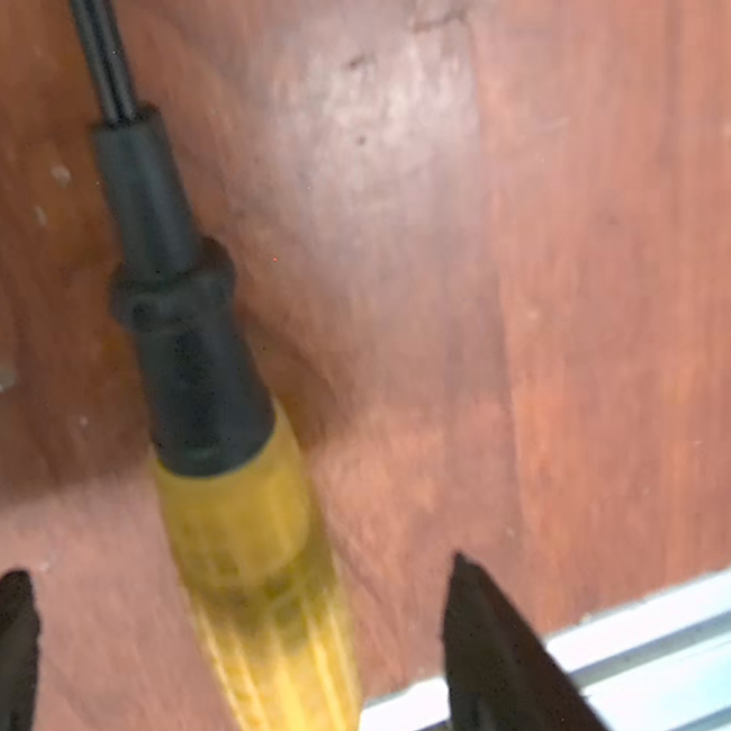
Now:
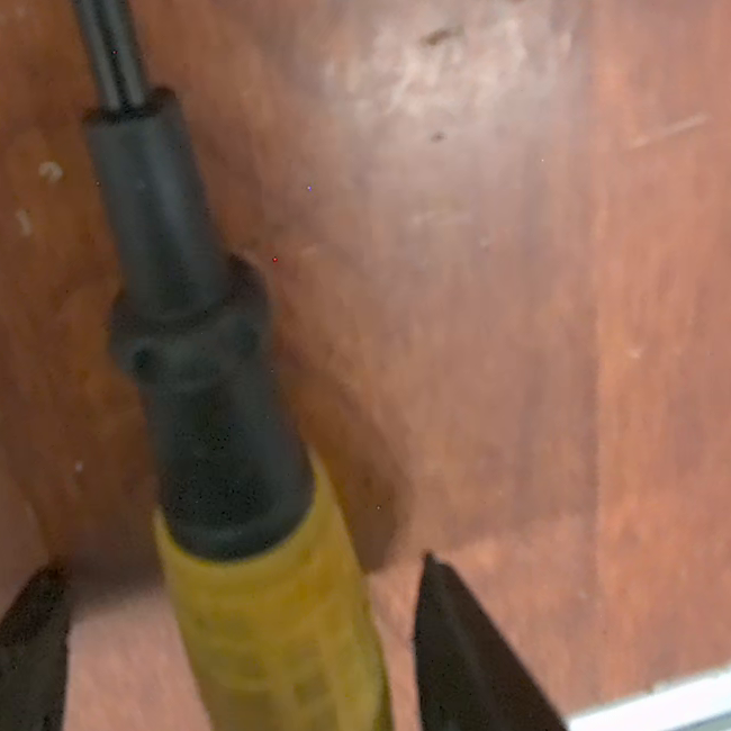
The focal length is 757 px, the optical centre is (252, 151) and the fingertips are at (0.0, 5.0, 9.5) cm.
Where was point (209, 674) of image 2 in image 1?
[193, 574]
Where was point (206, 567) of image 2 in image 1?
[187, 481]
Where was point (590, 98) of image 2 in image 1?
[478, 107]
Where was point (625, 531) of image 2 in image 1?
[542, 473]
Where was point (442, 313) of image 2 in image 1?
[375, 284]
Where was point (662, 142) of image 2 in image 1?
[538, 140]
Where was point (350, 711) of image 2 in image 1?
[310, 602]
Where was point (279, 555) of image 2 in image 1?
[247, 470]
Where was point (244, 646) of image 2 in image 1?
[220, 547]
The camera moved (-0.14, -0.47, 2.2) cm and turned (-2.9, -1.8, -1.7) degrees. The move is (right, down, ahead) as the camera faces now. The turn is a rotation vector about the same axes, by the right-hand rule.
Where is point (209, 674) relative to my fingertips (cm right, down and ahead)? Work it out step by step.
In image 1: (193, 574)
Lens distortion: small
Without the rotation = (193, 574) rotated by (2.9, 1.8, 1.7) degrees = (207, 523)
Shift in y = 523 − 674 = -151 px
Pixels from centre = 523 − 151 = 372 px
Depth = (focal length × move down − pixels from centre × move ahead) ÷ shift = (757 × (-0.47) − 372 × 2.2) ÷ (-151) = (-355.79 − 818.4) ÷ (-151) = -1174.19 ÷ (-151) = 7.8 cm
Right of the camera ≈ -0.4 cm
Down from the camera ≈ 5.0 cm
From the fingertips = (right, down, depth) − fingertips = (-0.4, 5.0, 7.8) − (0.0, 5.0, 9.5) = (-0.4, 0.0, -1.7) cm
Would closing now pinch that exact spot? yes
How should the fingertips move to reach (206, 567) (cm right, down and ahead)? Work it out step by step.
In image 1: (187, 481)
Lens distortion: small
Without the rotation = (187, 481) rotated by (2.9, 1.8, 1.7) degrees = (203, 434)
Shift in y = 434 − 567 = -133 px
Pixels from centre = 434 − 151 = 283 px
Depth = (focal length × move down − pixels from centre × move ahead) ÷ shift = (757 × (-0.47) − 283 × 2.2) ÷ (-133) = (-355.79 − 622.6) ÷ (-133) = -978.39 ÷ (-133) = 7.4 cm
Right of the camera ≈ -0.4 cm
Down from the camera ≈ 3.8 cm
From the fingertips = (right, down, depth) − fingertips = (-0.4, 3.8, 7.4) − (0.0, 5.0, 9.5) = (-0.4, -1.2, -2.1) cm
Would closing now pinch that exact spot? no
